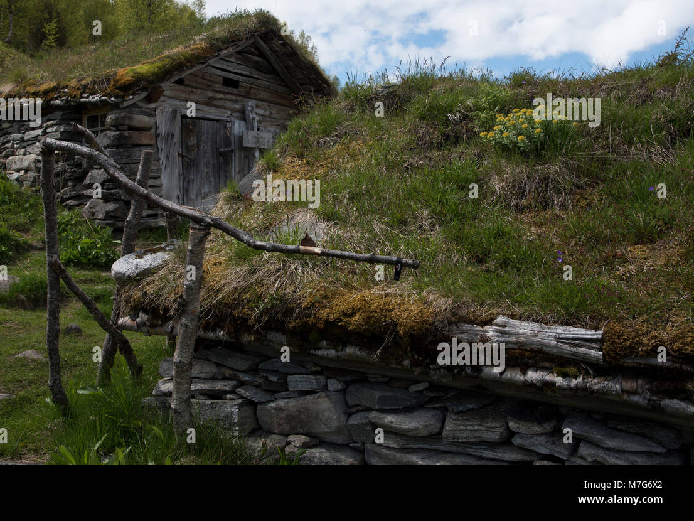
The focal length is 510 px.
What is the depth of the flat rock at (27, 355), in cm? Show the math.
Edge pixels: (15, 354), (44, 359)
True size ≈ 31.4 cm
Apparent size = √((44 - 15)² + (359 - 354)²) = 29 px
Distance from the camera = focal length · true size / apparent size = 510 · 31.4 / 29 = 552.2 cm
